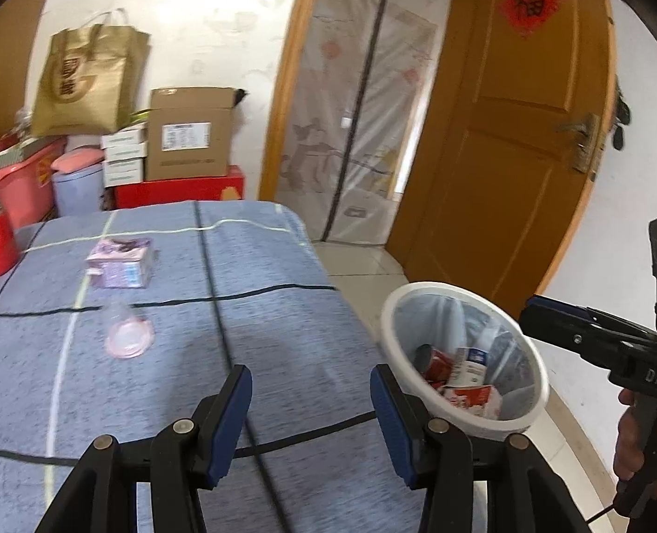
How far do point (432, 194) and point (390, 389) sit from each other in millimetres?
1350

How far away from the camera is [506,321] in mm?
363

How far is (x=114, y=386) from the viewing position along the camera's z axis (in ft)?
0.52

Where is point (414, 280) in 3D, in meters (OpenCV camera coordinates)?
(0.429, 0.066, 1.379)

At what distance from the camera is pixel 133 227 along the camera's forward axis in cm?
36.0

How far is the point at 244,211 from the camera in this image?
1.524 ft

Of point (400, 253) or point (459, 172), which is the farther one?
point (400, 253)

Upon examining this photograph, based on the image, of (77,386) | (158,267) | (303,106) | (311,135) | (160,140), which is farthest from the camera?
(311,135)

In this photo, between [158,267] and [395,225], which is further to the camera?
[395,225]

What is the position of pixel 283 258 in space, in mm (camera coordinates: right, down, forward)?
(-57, -11, 363)

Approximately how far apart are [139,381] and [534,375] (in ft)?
1.43

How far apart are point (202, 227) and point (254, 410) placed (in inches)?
11.93

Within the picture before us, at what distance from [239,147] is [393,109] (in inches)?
32.75

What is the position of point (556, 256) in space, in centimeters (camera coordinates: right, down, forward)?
(61.0, -4.6, 58.6)

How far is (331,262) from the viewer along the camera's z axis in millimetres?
1446

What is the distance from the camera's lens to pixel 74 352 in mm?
167

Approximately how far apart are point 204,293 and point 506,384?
0.42 meters

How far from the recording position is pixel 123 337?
0.20m

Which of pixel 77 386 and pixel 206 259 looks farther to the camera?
pixel 206 259

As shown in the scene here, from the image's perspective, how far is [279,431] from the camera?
6.70 inches

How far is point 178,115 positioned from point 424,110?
123.1 cm

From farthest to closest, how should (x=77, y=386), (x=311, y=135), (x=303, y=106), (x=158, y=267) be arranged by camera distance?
(x=311, y=135)
(x=303, y=106)
(x=158, y=267)
(x=77, y=386)

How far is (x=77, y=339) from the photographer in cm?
17.8
